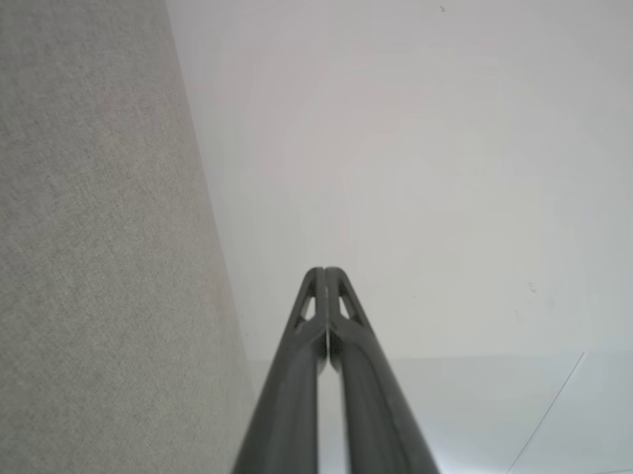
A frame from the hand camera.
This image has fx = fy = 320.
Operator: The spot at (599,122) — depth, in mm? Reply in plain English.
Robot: The spot at (599,122) appears at a camera distance of 478mm.
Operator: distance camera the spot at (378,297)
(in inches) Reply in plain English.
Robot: Relative to the camera, the spot at (378,297) sits at a depth of 29.2in.
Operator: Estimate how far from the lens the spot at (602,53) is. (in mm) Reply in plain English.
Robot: From the viewpoint of this photo, the spot at (602,53) is 425mm away.
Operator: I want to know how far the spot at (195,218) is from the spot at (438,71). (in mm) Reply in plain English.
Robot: The vector from the spot at (195,218) to the spot at (438,71) has a length of 413mm.
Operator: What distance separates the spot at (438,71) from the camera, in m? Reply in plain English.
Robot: The spot at (438,71) has a depth from the camera of 0.477m.
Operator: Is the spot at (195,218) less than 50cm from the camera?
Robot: yes
